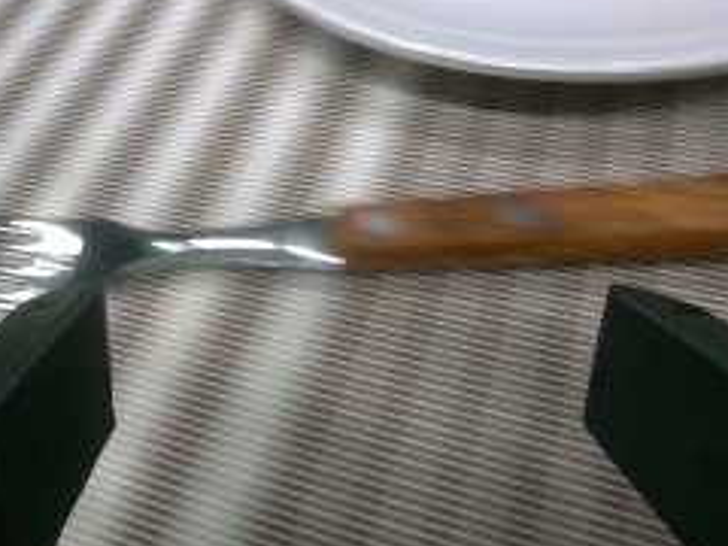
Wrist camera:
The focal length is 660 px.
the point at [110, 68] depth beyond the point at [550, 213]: 4 cm
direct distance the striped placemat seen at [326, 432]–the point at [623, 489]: 5 cm
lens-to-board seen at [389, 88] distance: can't see any board
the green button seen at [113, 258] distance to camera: no green button in this image
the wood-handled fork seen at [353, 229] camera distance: 13 cm
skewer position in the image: skewer not found
